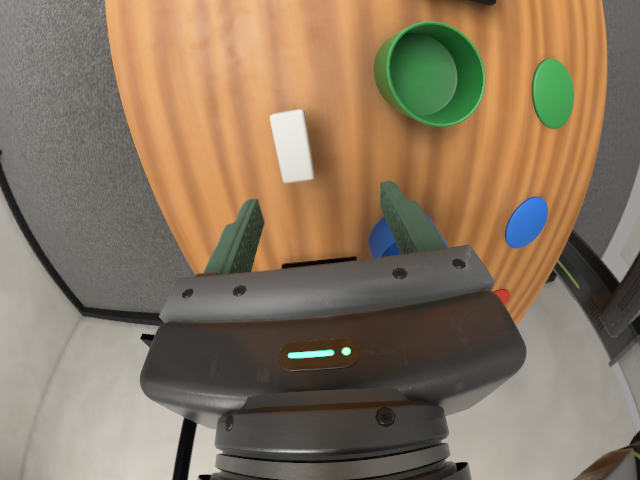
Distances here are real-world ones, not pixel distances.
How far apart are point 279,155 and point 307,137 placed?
1.09 inches

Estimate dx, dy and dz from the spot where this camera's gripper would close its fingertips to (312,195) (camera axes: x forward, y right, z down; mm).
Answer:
(103, -8, -23)

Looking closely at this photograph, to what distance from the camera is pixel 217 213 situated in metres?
0.276

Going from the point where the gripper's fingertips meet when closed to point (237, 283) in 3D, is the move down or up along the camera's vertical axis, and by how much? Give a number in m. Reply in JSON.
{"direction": "down", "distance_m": 0.040}

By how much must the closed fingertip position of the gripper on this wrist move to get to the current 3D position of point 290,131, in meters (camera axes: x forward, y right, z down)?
(0.017, -0.023, -0.060)

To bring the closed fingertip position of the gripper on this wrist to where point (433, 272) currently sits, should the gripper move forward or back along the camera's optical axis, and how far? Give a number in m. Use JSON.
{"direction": "back", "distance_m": 0.093}

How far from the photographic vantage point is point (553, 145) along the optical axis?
0.678 ft

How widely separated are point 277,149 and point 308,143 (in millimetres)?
26

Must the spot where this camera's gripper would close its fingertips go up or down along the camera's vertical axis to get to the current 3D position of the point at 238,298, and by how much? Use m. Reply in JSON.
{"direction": "down", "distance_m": 0.044}

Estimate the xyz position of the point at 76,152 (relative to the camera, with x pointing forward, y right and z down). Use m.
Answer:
(0.838, -1.405, -0.505)

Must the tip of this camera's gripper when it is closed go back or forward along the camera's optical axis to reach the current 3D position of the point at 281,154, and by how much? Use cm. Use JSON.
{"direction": "forward", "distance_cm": 2.9}

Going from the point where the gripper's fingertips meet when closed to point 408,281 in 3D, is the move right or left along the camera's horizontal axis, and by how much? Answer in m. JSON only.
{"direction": "right", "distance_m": 0.026}

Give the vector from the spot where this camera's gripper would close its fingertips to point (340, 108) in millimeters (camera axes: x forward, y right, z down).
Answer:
(46, 19, -99)

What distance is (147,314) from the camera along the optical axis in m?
1.662

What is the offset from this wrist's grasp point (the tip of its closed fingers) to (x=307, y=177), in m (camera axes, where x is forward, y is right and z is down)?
(0.042, -0.011, -0.028)

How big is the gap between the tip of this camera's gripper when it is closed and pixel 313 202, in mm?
109

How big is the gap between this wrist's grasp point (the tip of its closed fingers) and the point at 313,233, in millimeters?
135

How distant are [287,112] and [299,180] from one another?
0.195 ft

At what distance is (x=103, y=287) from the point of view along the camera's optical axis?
1.523 meters

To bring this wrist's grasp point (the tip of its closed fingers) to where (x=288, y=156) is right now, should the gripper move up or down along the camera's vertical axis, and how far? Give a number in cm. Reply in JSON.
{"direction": "up", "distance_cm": 4.3}
